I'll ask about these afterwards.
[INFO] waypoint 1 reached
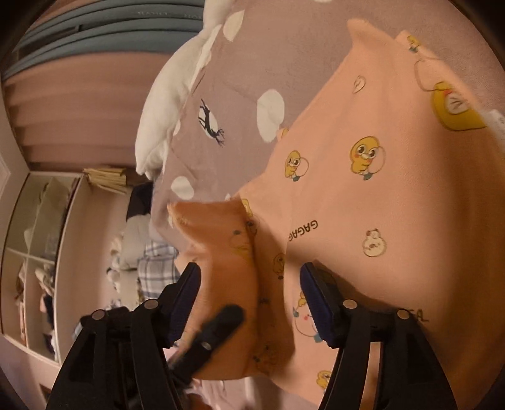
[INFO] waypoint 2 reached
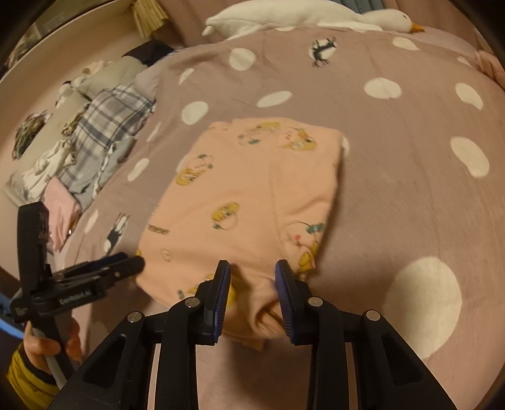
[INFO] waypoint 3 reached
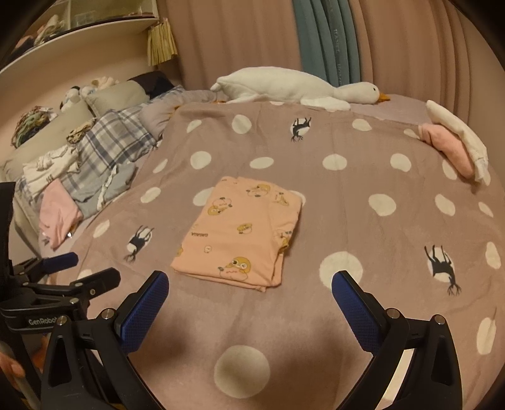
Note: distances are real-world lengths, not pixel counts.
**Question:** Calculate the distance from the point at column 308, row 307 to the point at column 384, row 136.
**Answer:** approx. 53.4 centimeters

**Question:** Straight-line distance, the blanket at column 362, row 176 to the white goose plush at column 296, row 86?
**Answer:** approx. 46.9 centimeters

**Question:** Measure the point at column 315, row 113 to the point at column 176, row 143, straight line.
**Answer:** approx. 50.4 centimeters

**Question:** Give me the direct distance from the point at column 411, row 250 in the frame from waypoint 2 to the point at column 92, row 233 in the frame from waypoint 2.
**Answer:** approx. 51.8 centimeters

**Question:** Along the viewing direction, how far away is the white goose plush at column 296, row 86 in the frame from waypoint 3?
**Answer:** approx. 61.8 centimeters

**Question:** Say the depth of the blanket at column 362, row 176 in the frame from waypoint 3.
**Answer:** approx. 40.8 centimeters

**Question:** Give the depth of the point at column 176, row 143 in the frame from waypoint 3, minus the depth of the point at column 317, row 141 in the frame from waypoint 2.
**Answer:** 47.9 centimeters

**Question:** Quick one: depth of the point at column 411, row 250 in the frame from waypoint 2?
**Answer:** approx. 10.0 centimeters

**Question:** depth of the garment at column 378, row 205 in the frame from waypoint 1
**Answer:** approx. 8.3 centimeters

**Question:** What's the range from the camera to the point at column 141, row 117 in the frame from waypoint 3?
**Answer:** approx. 81.9 centimeters

